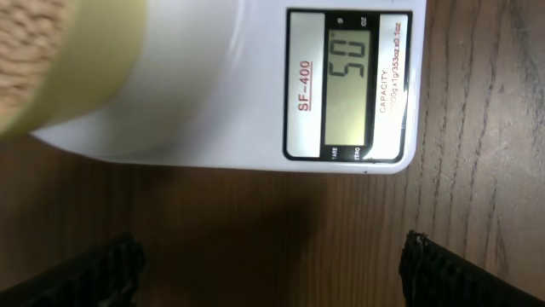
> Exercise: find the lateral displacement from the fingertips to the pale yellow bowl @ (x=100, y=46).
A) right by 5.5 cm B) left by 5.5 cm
B
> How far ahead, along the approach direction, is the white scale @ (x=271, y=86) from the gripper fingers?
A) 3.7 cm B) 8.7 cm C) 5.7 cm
C
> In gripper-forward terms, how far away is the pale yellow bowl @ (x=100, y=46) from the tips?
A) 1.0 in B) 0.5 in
A
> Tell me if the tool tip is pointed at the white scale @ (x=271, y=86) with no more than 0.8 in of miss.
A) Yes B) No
B
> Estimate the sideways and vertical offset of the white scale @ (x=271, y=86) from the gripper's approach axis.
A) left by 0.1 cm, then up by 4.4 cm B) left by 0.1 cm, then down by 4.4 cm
A
